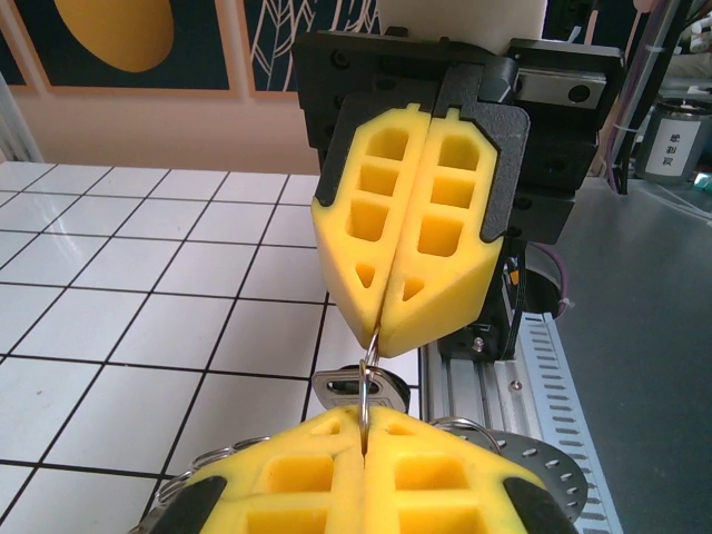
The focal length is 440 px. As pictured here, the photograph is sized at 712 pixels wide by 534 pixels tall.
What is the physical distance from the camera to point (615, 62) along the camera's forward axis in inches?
5.06

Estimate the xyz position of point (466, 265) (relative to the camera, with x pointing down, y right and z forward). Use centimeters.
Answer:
(-0.1, 2.7, 10.7)

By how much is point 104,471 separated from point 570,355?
42.0 cm

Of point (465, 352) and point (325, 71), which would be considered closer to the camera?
point (325, 71)

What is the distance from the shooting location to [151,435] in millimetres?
361

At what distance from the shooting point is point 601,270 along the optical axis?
522 mm

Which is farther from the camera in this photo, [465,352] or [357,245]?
[465,352]

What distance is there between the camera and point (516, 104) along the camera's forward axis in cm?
14.2

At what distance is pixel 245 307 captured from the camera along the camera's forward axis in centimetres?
47.6

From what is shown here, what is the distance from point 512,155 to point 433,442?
7.8 centimetres

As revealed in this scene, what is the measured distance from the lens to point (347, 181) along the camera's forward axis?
4.69 inches

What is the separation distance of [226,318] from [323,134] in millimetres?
340

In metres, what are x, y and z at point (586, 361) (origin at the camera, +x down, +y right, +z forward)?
(0.088, 0.224, 0.419)

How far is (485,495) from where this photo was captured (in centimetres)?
6.0

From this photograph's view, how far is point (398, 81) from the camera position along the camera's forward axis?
13.5 centimetres

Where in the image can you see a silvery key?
(354, 387)

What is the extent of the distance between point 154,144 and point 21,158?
25.4 centimetres

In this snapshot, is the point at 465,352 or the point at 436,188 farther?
the point at 465,352
